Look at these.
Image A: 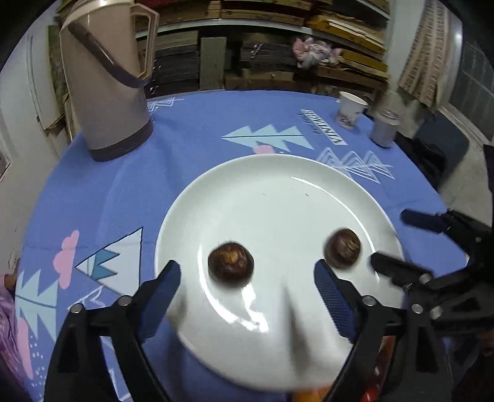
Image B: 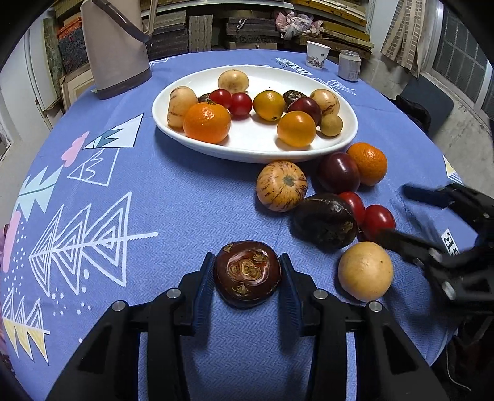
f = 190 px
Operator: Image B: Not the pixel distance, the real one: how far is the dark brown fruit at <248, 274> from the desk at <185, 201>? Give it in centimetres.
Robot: Approximately 8.5 centimeters
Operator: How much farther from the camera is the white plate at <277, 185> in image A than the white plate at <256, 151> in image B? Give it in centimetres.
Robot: 10.8 centimeters
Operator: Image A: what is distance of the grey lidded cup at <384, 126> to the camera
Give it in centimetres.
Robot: Approximately 33.1 centimeters
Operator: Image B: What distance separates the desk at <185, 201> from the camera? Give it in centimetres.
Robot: Approximately 15.3 centimeters
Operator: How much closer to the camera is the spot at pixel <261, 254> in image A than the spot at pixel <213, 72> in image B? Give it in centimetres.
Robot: 6.9 centimeters
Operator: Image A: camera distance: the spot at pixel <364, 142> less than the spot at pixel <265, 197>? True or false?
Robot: False
